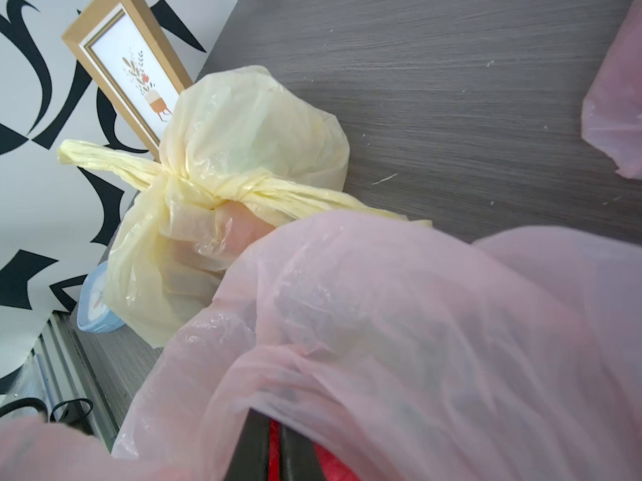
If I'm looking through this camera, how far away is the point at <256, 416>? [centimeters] about 8 cm
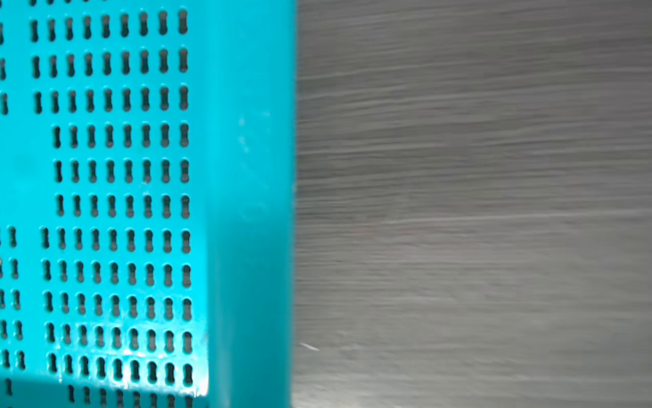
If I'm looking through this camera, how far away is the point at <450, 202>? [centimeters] about 17 cm
